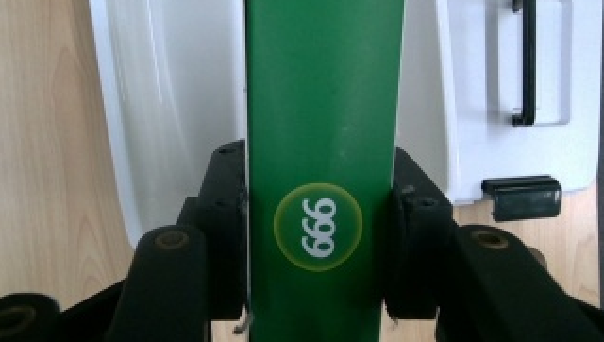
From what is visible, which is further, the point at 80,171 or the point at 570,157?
the point at 570,157

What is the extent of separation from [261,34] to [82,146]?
10.72 inches

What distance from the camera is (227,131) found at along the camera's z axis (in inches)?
12.59

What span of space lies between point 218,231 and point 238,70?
0.257m

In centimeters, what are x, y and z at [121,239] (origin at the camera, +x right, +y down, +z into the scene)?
(-14.0, 5.2, 31.0)

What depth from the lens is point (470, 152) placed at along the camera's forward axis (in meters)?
0.349

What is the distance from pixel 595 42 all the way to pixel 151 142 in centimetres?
39.1

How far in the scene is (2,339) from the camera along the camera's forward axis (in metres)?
0.051

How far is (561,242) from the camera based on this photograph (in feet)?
1.367

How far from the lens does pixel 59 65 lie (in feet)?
0.932

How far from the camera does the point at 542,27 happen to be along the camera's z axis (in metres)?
0.362

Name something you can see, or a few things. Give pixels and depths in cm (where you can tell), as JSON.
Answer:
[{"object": "white lid", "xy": [523, 59]}, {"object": "green box", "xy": [321, 116], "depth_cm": 7.8}]

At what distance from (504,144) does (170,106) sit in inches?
10.92

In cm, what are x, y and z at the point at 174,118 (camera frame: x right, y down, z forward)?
(-9.8, -4.1, 30.8)

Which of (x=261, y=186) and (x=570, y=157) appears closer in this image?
(x=261, y=186)

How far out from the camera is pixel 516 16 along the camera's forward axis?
351 millimetres

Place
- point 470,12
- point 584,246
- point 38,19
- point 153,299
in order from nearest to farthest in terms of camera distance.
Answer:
point 153,299 → point 38,19 → point 470,12 → point 584,246

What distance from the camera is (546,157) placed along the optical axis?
14.59 inches
